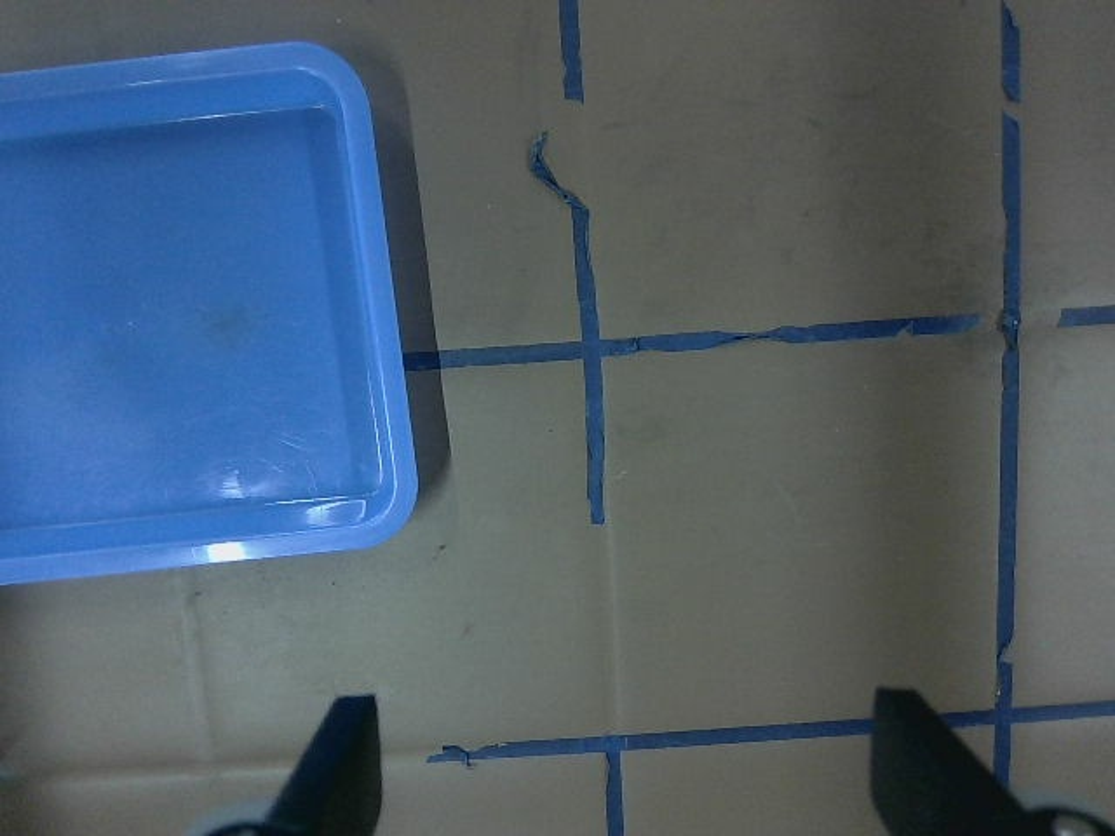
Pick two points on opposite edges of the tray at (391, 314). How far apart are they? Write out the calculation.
Real size ≈ 26.4 cm
Opposite edges: (160, 57), (212, 563)
Size in the image = sqrt((212 - 160)^2 + (563 - 57)^2) = 509 px
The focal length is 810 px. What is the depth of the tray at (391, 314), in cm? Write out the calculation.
Distance from the camera = focal length * real size / size in the image = 810 * 26.4 / 509 = 42.0 cm
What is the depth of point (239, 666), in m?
0.480
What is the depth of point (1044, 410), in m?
0.462
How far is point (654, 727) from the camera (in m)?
0.487
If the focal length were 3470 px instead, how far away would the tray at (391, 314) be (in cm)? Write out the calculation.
Distance from the camera = focal length * real size / size in the image = 3470 * 26.4 / 509 = 180.0 cm
